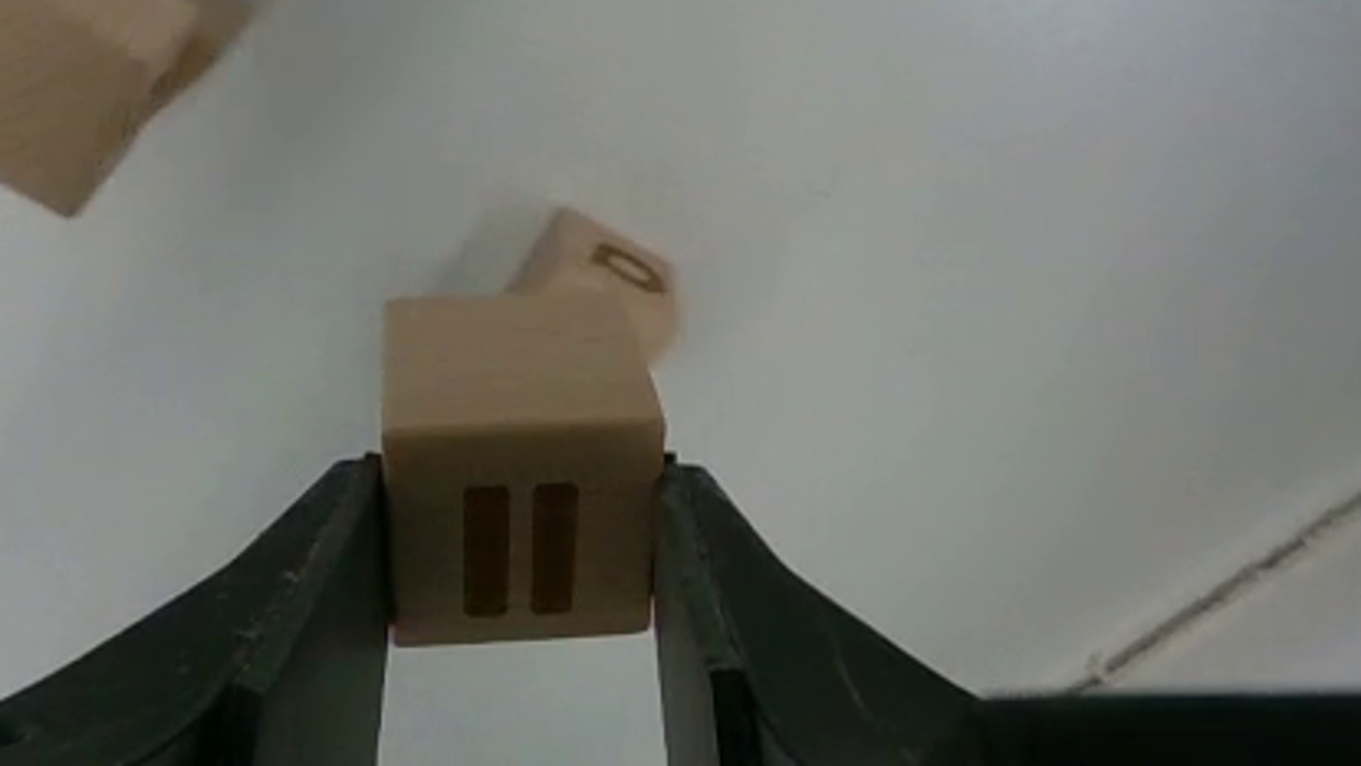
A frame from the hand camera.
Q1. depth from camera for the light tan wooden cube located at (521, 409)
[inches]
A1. That's 5.3in.

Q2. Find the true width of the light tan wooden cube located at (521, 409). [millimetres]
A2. Maybe 29mm.

